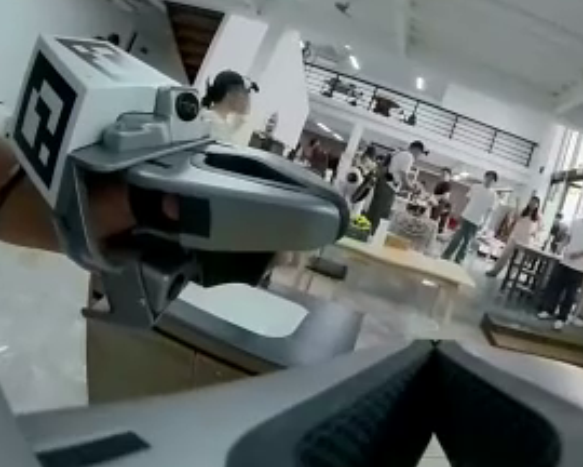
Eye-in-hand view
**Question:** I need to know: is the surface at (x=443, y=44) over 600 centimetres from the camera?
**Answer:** no

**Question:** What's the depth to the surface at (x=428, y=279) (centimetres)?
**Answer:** 221.5 centimetres

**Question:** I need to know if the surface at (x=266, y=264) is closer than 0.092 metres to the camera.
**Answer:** no

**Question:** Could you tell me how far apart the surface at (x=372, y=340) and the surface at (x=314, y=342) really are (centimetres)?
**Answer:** 180.8 centimetres

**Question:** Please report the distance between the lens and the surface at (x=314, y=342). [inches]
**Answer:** 37.1 inches

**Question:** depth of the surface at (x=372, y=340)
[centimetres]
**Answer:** 257.2 centimetres

